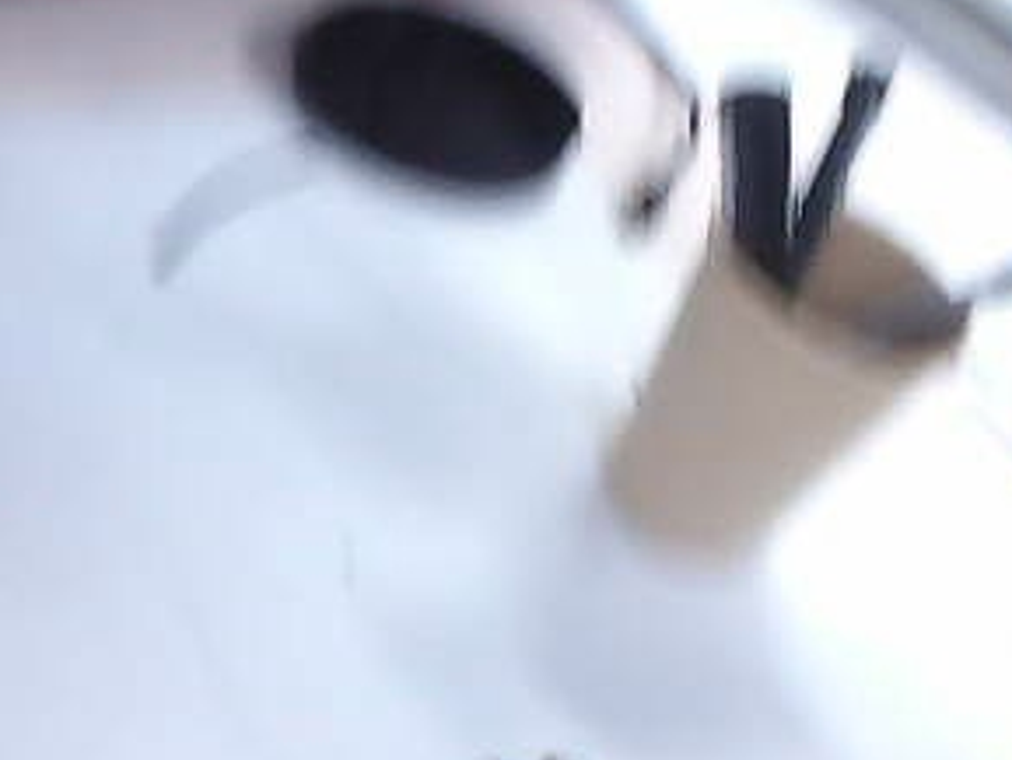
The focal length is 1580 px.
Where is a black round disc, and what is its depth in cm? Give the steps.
Pixel: (414, 85)
Opposite edges: (301, 29), (558, 157)
Apparent span = √((558 - 301)² + (157 - 29)²) = 287 px
Real span ≈ 9.5 cm
Depth = focal length × real span / apparent span = 1580 × 9.5 / 287 = 52.3 cm
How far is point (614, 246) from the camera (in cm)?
53.5
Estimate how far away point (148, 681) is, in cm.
33.2
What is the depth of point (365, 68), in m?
0.534
